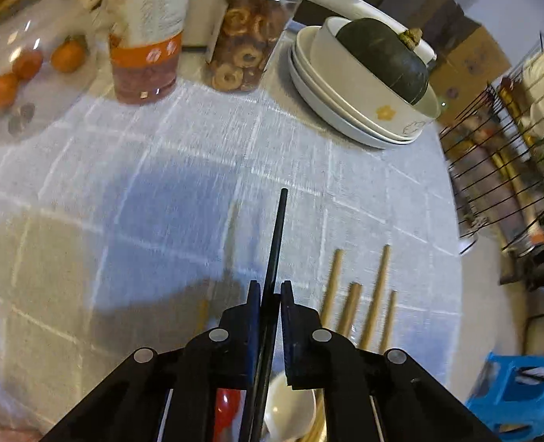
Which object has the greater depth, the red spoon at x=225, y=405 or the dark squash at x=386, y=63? dark squash
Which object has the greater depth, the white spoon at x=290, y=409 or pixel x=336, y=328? pixel x=336, y=328
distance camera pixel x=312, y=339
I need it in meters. 0.077
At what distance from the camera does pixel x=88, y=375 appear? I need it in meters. 0.091
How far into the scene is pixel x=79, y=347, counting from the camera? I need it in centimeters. 9.5
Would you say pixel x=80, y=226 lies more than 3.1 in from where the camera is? Yes
